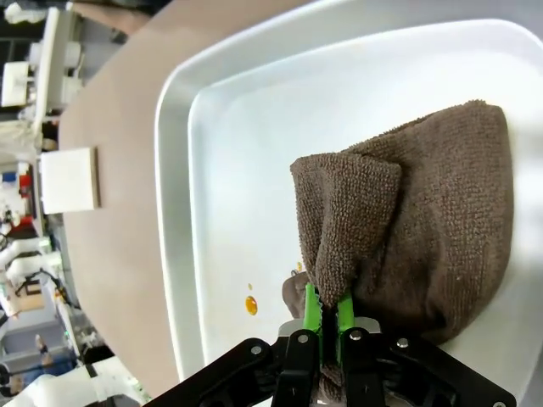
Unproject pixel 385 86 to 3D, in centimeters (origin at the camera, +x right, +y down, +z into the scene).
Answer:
(5.7, -6.1, 13.5)

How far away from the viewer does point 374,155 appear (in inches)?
4.82

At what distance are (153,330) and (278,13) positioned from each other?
383mm

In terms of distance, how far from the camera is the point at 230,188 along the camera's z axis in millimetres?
224

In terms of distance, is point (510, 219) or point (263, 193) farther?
point (263, 193)

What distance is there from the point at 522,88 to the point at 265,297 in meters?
0.197

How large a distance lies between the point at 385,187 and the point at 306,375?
2.89 inches

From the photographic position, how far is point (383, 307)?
12.2cm

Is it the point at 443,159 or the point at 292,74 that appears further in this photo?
the point at 292,74

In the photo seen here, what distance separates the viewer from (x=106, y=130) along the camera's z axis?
1.351 feet

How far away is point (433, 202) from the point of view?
0.106m

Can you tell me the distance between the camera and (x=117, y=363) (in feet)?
2.385

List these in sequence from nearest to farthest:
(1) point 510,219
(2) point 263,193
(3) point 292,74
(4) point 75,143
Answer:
(1) point 510,219
(3) point 292,74
(2) point 263,193
(4) point 75,143

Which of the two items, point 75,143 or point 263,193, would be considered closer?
point 263,193

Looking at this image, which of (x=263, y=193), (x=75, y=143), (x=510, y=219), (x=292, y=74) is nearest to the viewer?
(x=510, y=219)

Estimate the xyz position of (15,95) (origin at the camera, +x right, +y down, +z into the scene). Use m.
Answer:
(-3.708, -1.729, 3.230)

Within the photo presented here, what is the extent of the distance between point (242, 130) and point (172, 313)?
17.5 cm

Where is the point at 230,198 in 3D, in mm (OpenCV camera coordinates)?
(-27, -10, 225)

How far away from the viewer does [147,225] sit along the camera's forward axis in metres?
0.332

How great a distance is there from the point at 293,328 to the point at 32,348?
609.8 cm

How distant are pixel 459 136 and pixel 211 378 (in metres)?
0.119

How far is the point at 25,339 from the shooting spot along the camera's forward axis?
3.959 metres

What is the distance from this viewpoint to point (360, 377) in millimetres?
76
